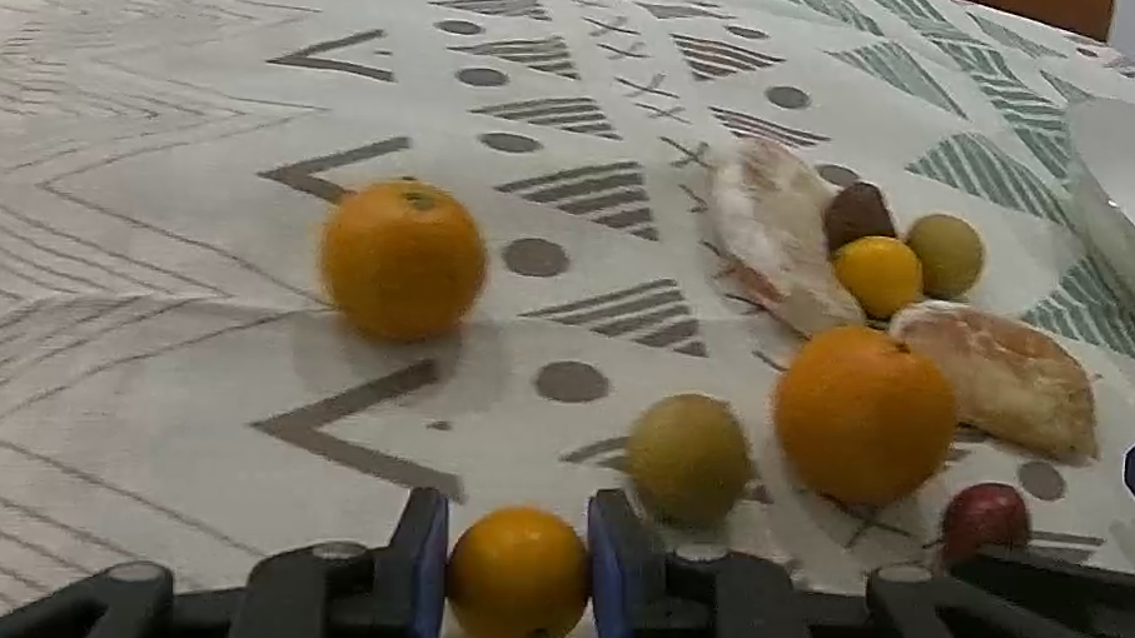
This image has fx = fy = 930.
Question: If the arm must grab whichever item is horizontally nearer the left edge of the image, which does it take, the greenish round fruit @ column 690, row 452 or the dark brown fruit @ column 987, row 514?
Answer: The greenish round fruit

Question: Pulling the dark brown fruit @ column 987, row 514 to centre it in the picture: is the leading edge its right or left side?
Answer: Left

Question: Of the greenish round fruit @ column 690, row 452 and the small orange fruit @ column 404, row 249, how many sit further left in the photo than the small orange fruit @ column 404, row 249: one or none?
Answer: None

